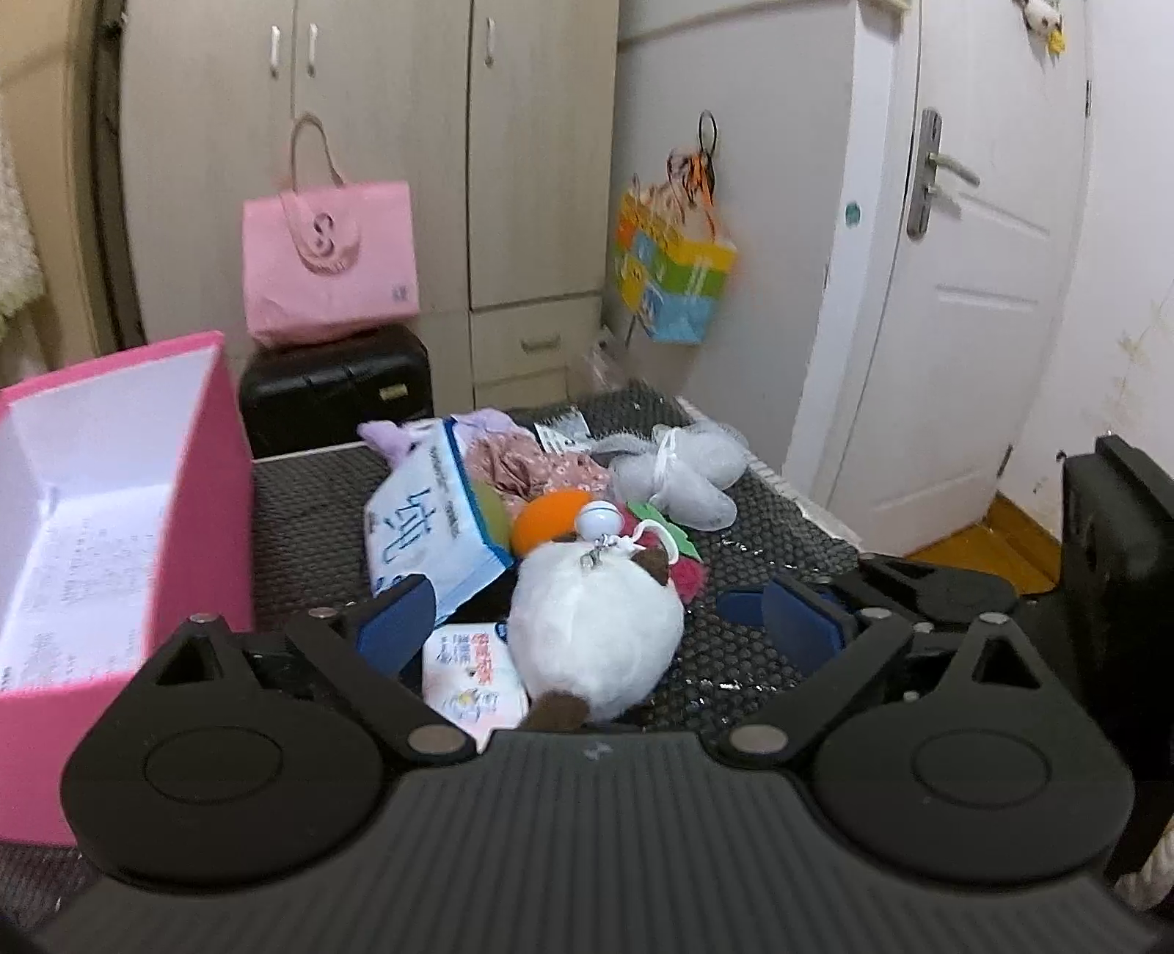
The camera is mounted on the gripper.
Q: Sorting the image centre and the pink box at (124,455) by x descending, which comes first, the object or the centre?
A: The centre
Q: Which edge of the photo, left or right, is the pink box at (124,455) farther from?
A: Right
